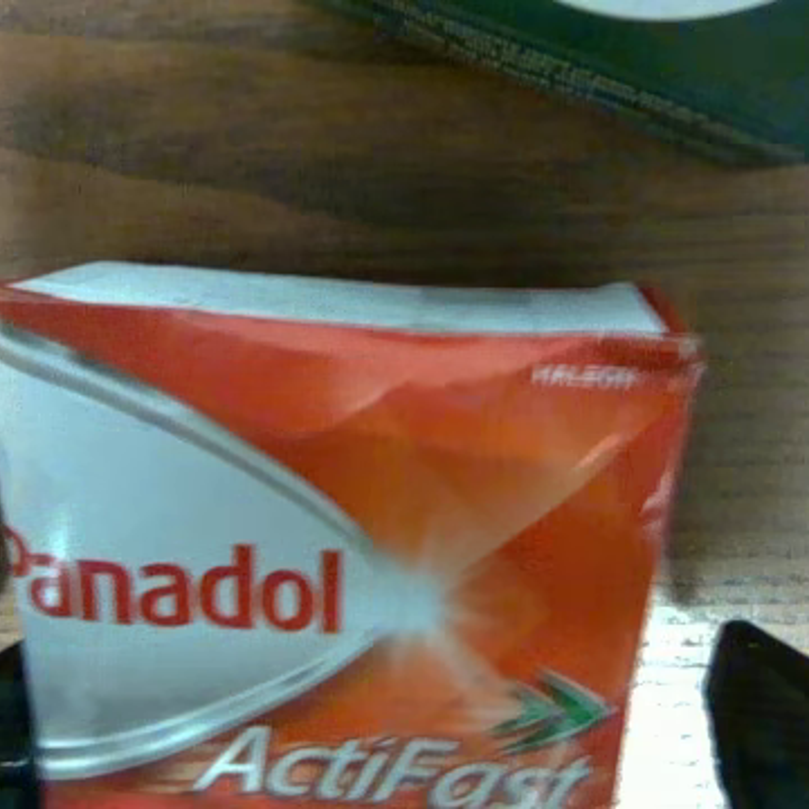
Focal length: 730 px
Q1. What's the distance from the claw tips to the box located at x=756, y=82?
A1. Approximately 78 mm.

